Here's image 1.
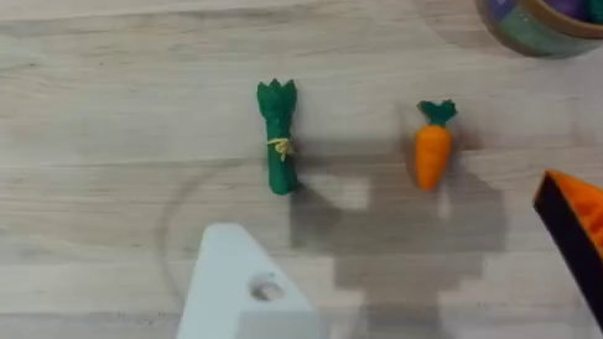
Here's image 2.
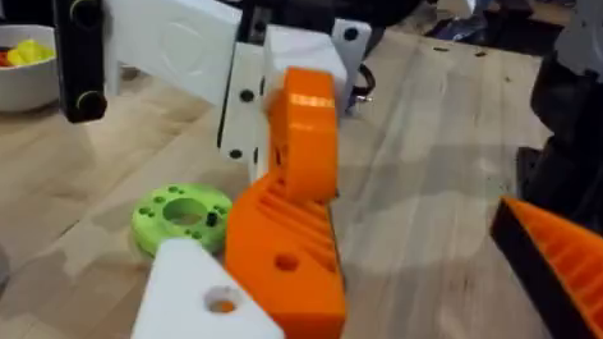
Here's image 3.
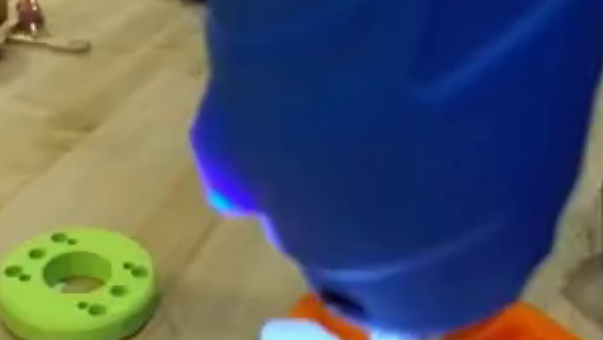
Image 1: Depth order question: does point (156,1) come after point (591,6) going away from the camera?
Yes.
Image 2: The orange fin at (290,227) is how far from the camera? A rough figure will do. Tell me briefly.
164mm or so.
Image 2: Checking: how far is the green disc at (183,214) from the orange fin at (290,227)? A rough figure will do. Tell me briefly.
About 280mm, straight-line.
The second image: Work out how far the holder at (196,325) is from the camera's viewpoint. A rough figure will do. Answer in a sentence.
I'd estimate 117mm.
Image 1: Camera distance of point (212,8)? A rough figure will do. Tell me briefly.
Looks like 440mm.
